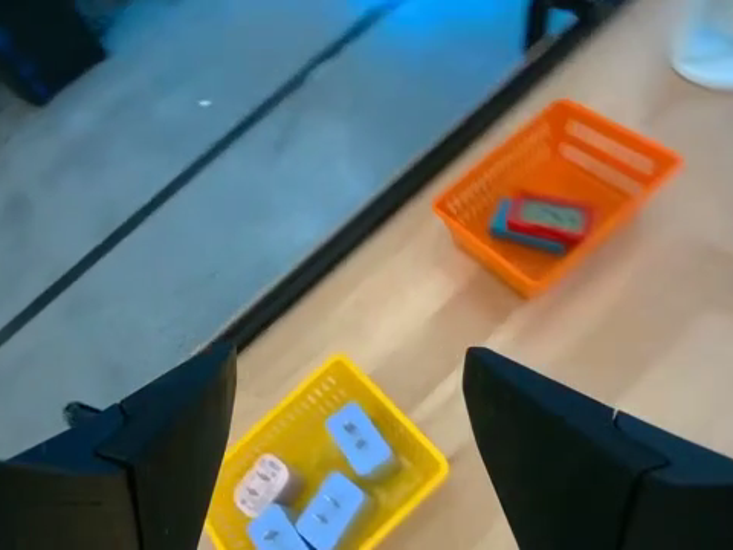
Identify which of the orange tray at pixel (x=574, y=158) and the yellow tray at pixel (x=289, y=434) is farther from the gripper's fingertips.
orange tray

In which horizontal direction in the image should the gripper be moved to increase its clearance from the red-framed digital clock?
left

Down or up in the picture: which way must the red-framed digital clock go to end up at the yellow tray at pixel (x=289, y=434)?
down

